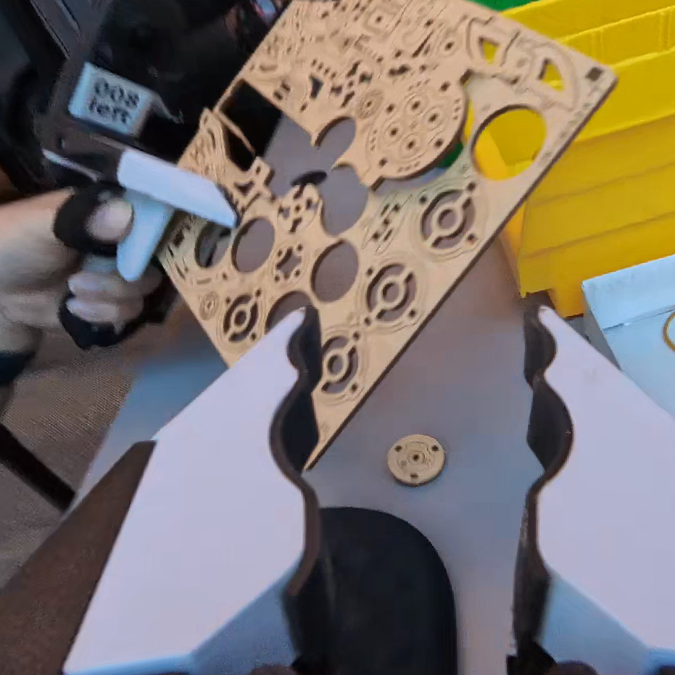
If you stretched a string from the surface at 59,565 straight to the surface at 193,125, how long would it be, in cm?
approx. 39.2 centimeters
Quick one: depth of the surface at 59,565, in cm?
approx. 7.8 centimeters
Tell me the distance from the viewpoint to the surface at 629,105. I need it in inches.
approx. 15.7 inches
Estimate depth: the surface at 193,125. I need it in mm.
approx. 425 millimeters
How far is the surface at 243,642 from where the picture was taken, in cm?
approx. 6.7 centimeters
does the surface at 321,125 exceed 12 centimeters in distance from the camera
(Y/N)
Y
